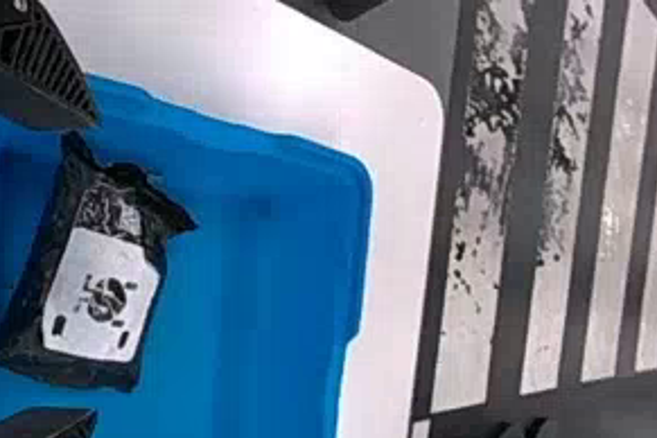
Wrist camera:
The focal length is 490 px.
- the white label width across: 52mm
